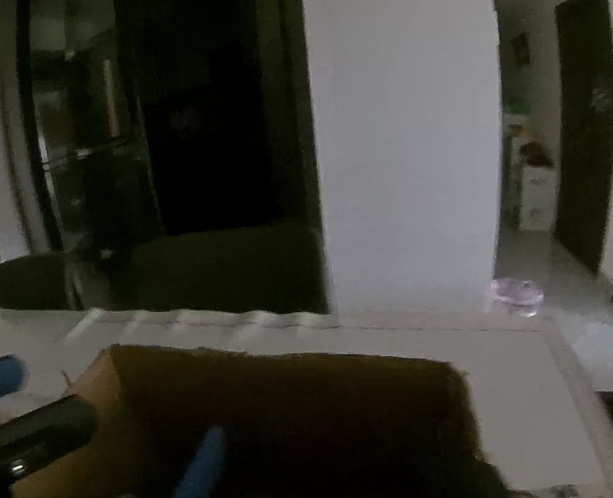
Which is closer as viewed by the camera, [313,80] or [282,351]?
[282,351]

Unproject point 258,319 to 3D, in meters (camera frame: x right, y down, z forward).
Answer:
(-0.071, 0.103, 0.552)

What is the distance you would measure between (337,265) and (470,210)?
0.503m

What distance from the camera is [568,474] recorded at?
23.0 centimetres

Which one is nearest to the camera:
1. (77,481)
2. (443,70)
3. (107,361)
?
(77,481)

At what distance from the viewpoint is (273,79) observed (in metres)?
1.296

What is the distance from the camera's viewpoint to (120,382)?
24.0 centimetres

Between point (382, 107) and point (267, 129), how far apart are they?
44.7 cm

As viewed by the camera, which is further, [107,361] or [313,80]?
[313,80]

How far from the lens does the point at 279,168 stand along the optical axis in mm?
1408

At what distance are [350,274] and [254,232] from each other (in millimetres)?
781

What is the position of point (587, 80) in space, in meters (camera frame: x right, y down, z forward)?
(1.986, -1.372, 2.044)

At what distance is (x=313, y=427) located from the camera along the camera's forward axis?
0.709 feet

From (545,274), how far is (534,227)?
0.896 meters

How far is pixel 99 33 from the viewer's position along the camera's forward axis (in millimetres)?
1301

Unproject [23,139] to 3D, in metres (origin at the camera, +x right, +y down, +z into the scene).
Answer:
(-1.428, -0.642, 1.498)

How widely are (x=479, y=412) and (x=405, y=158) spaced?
973 millimetres

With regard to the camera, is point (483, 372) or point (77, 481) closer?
point (77, 481)

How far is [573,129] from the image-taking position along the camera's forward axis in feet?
7.773

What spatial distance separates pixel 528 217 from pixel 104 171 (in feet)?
10.330

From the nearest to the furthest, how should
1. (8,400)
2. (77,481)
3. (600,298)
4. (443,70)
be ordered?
(77,481), (8,400), (443,70), (600,298)

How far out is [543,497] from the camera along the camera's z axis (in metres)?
0.217

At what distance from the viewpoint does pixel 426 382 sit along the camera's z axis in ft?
0.619
